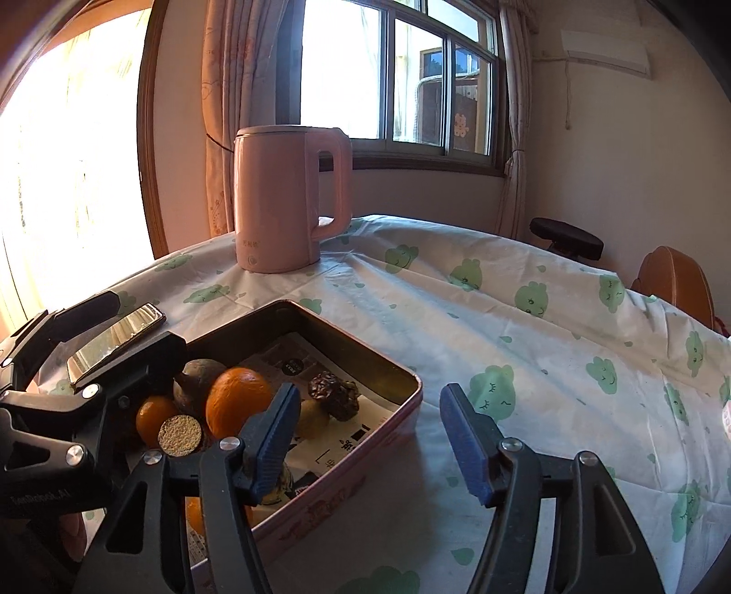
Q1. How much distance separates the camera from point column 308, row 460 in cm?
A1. It's roughly 15.8cm from the lens.

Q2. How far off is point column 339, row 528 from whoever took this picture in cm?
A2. Looks like 12.2cm.

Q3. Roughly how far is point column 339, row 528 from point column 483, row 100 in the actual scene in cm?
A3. It comes to 247.7cm.

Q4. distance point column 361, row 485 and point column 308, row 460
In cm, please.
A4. I'd say 3.8cm.

